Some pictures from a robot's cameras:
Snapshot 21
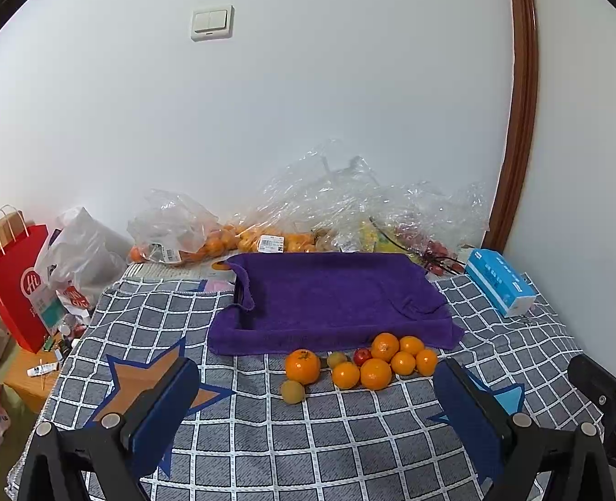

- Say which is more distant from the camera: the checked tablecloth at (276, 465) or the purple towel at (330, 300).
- The purple towel.
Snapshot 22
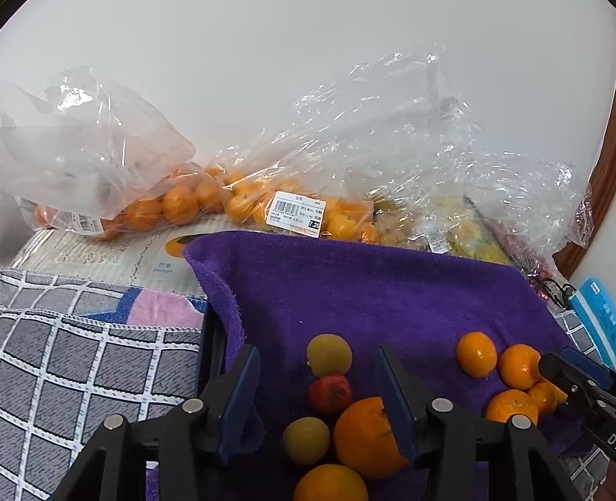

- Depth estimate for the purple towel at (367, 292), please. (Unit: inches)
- That's 9.1 in.
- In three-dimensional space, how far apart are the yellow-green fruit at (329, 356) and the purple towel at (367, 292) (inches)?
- Looks like 3.6 in.
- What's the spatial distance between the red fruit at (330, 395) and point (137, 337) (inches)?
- About 5.1 in apart.
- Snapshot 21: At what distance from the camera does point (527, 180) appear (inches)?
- Somewhere near 23.4 in.
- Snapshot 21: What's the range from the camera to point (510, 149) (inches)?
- Close to 23.8 in.
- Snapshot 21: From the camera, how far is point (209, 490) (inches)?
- I'd estimate 7.1 in.
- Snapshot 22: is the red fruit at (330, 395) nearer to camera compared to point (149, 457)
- no
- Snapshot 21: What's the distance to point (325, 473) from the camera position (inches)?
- The camera is 8.2 in from point (325, 473).
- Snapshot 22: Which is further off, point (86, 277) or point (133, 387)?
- Point (86, 277) sits farther back.
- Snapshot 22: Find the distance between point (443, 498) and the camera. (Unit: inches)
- Maybe 1.4 in.
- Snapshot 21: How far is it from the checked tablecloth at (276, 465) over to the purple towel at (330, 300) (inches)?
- Roughly 11.2 in.
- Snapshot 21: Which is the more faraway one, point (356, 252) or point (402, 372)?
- It's point (356, 252).
